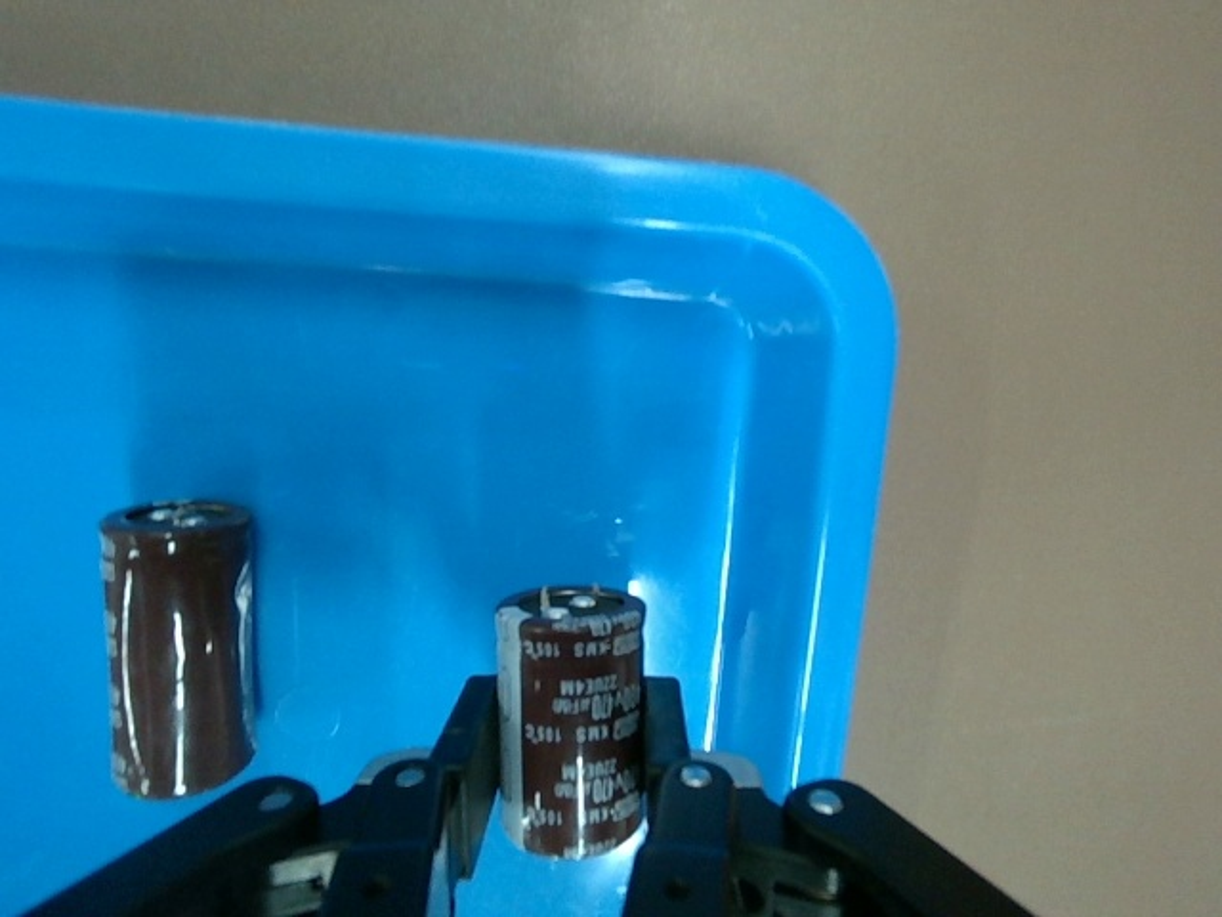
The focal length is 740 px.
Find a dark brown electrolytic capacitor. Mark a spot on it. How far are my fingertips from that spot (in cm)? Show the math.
Where the fingertips would meet: pixel (570, 746), depth ~ 16.4 cm
Dark brown electrolytic capacitor: pixel (568, 698), depth ~ 13.4 cm
Forward = object depth - fingertip depth = 13.4 - 16.4 = -3.0 cm
Right of the fingertips ~ 0.1 cm
Down from the fingertips ~ -2.0 cm
Straight-line distance = sqrt(forward**2 + right**2 + down**2) = sqrt((-3.0)**2 + 0.1**2 + (-2.0)**2) = 3.6 cm
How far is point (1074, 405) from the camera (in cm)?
19.9
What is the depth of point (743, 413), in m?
0.188
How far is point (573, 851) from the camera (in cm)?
13.7
